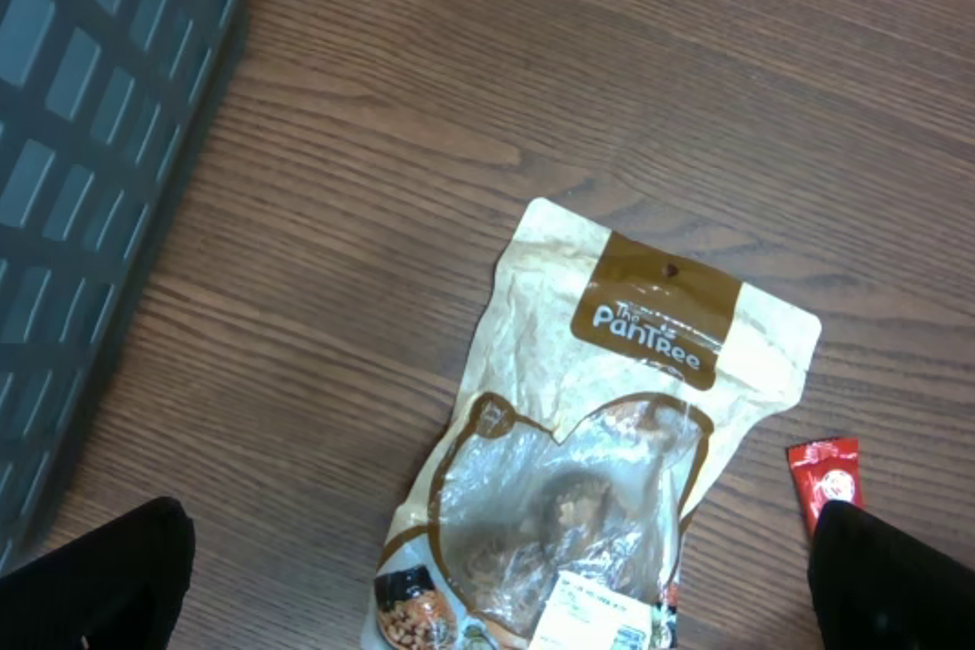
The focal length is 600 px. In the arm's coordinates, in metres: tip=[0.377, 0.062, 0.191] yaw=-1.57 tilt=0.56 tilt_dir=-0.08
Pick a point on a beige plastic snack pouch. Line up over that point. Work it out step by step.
Beige plastic snack pouch: pixel (636, 355)
Where the gripper would land: (470, 434)
Gap right in the image ≈ 0.074 m
Gap up in the image ≈ 0.039 m
Image right, in the arm's axes = (cos(yaw), sin(yaw)) = (cos(-1.57), sin(-1.57)) = (0.001, -1.000)
Image up, in the arm's axes = (-sin(yaw), cos(yaw)) = (1.000, 0.001)
Move = gap right × image right + gap up × image up = 0.074 × (0.001, -1.000) + 0.039 × (1.000, 0.001) = (0.039, -0.074) m
New position = tip + move = (0.377, 0.062) + (0.039, -0.074) = (0.416, -0.012) m
Distance to move = √(0.039² + (-0.074)²) = 0.084 m
Lined up to begin with (within 0.02 m)? 0.084 ≥ 0.02, so no
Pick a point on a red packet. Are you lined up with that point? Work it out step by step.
Red packet: pixel (824, 459)
Where the gripper would land: (470, 434)
Gap right in the image ≈ 0.176 m
Gap up in the image ≈ -0.010 m
Image right, in the arm's axes = (cos(yaw), sin(yaw)) = (cos(-1.57), sin(-1.57)) = (0.001, -1.000)
Image up, in the arm's axes = (-sin(yaw), cos(yaw)) = (1.000, 0.001)
Move = gap right × image right + gap up × image up = 0.176 × (0.001, -1.000) + (-0.010) × (1.000, 0.001) = (-0.010, -0.176) m
New position = tip + move = (0.377, 0.062) + (-0.010, -0.176) = (0.367, -0.114) m
Distance to move = √((-0.010)² + (-0.176)²) = 0.176 m
Lined up (within 0.02 m)? 0.176 ≥ 0.02, so no
